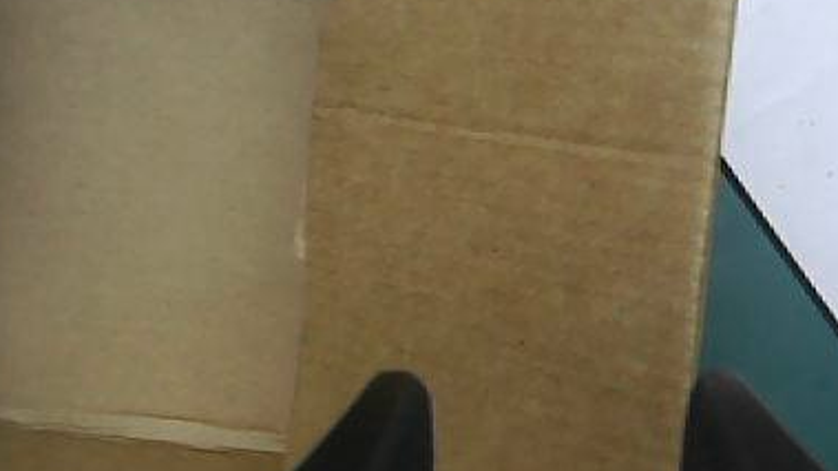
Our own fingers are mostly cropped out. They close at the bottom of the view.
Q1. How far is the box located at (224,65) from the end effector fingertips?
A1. 0.157 meters

